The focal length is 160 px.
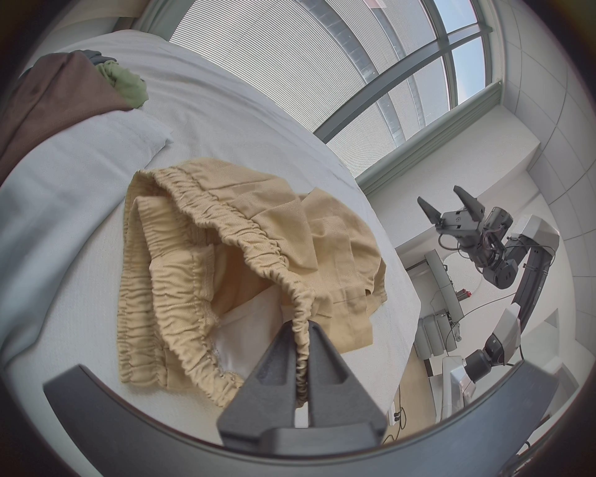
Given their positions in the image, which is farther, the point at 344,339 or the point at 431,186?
the point at 431,186

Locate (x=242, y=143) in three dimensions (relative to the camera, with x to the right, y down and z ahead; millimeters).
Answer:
(-108, -185, 277)

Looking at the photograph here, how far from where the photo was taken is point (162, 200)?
0.092m

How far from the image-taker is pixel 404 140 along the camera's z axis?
1436 millimetres

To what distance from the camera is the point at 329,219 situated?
0.185 meters

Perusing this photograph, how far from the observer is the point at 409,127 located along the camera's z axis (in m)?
1.292

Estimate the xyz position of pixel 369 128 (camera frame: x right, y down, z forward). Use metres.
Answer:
(0.678, -1.044, 1.271)

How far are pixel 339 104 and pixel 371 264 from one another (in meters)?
1.491

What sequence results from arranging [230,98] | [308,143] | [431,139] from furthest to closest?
[431,139] → [308,143] → [230,98]

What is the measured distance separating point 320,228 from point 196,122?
27.3 centimetres

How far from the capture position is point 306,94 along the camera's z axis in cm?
97.7

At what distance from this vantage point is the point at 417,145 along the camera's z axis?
4.513 feet

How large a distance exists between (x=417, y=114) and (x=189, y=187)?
81.92 inches

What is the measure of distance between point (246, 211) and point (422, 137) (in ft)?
6.932

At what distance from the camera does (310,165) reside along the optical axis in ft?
1.674

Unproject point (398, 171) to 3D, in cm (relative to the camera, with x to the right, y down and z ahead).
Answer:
(122.1, -80.7, 167.7)

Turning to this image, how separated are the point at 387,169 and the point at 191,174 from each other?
2026 mm

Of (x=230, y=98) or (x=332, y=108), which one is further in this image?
(x=332, y=108)

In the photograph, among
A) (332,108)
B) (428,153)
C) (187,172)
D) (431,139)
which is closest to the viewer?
(187,172)

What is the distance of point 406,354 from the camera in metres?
0.344

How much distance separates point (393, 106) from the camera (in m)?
1.078

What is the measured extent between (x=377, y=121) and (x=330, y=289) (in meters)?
1.717
